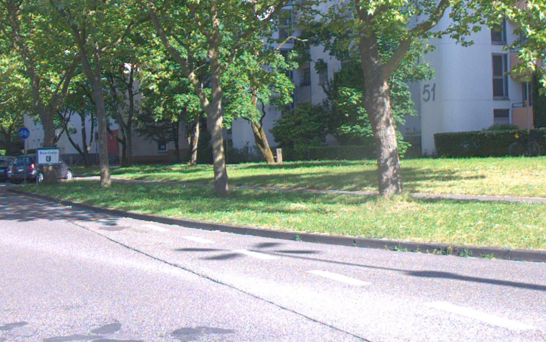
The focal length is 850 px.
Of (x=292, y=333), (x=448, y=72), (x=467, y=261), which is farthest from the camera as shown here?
(x=448, y=72)

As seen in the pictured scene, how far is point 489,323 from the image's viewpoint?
24.8 ft

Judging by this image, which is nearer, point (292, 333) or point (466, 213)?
point (292, 333)

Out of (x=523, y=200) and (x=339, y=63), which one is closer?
(x=523, y=200)

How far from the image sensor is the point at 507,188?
23.7 metres

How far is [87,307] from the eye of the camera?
28.6ft

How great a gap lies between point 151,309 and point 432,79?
3696 centimetres

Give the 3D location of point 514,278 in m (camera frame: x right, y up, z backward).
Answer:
(2.83, -1.20, -9.98)

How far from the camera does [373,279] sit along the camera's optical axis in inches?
405

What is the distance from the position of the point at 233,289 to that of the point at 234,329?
7.30ft

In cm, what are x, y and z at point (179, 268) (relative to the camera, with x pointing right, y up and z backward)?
(-128, -127, -1163)

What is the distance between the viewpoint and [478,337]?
6.98 m

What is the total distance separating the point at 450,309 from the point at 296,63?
44.4 meters

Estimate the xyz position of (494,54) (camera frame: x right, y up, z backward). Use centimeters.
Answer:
(1155, 576, -4417)

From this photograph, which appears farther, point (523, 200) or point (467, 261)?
point (523, 200)

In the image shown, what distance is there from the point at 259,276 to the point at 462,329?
3762 millimetres

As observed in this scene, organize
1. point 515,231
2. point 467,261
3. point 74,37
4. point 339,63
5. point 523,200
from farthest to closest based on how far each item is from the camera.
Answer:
point 339,63, point 74,37, point 523,200, point 515,231, point 467,261

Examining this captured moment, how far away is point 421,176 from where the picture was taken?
2858 cm

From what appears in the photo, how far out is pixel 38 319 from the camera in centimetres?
816

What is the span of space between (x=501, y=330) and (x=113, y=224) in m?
13.1

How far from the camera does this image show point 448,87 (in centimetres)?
4281

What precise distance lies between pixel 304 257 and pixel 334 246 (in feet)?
5.22

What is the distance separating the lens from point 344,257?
40.8 ft
